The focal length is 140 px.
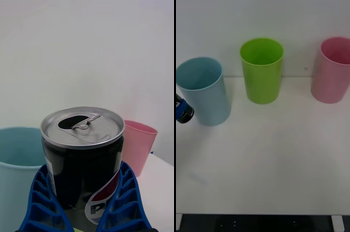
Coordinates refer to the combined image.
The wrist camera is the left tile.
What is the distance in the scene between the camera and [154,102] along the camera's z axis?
2.554ft

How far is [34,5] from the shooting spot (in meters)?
0.387

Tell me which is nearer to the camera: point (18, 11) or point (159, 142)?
point (18, 11)

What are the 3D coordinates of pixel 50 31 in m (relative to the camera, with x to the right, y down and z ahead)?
(-0.108, -0.257, 0.426)

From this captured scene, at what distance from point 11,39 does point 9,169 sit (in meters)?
0.354

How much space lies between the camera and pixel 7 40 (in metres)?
0.382

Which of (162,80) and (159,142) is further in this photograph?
(159,142)

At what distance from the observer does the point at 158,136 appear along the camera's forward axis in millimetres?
923

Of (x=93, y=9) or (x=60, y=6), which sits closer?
(x=60, y=6)

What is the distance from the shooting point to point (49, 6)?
0.405m

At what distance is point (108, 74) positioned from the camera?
1.881 ft

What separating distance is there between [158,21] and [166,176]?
0.734 metres

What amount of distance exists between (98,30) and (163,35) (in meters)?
0.366

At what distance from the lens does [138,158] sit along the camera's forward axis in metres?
0.616

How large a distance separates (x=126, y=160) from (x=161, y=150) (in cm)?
53.2

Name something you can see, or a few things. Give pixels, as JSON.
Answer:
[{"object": "can", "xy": [82, 159]}]

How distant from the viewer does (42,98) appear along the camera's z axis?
0.474m

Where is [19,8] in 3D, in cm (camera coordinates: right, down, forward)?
(-17.7, -28.7, 37.5)
